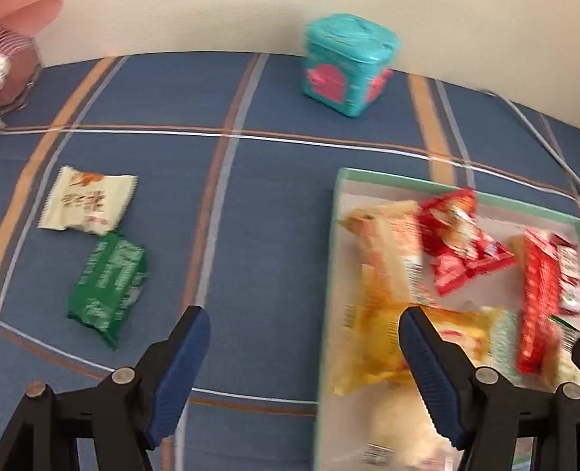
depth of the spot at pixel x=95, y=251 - 8 inches
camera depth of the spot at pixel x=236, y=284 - 9 inches
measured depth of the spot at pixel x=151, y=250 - 10 inches
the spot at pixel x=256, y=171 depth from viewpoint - 11 inches
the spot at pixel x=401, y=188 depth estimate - 10 inches
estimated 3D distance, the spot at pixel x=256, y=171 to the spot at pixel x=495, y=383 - 10 inches
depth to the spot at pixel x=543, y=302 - 8 inches
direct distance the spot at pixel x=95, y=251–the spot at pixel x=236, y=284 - 4 inches
